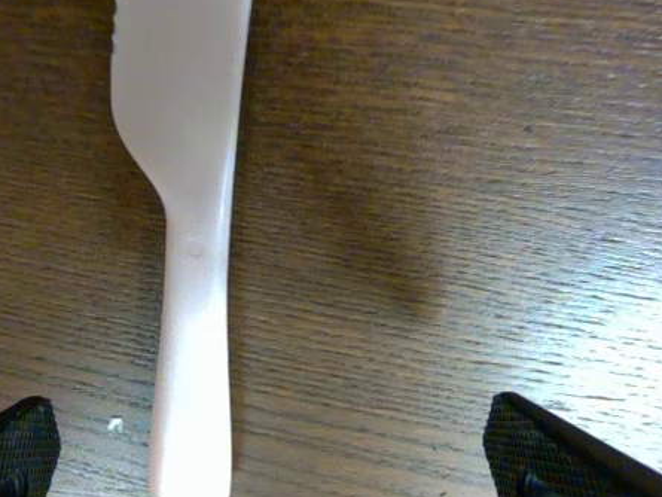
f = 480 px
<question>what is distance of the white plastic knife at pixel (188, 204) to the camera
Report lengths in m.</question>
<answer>About 0.087 m from the camera.</answer>
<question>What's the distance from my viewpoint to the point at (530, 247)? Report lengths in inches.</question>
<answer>It's roughly 4.0 in from the lens.</answer>
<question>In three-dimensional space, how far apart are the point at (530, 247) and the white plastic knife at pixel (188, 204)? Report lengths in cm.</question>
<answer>6.8 cm</answer>
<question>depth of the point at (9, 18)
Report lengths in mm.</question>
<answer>About 76 mm from the camera.</answer>
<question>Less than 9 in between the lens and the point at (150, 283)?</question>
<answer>yes</answer>
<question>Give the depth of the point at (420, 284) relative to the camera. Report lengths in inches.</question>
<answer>4.1 in.</answer>
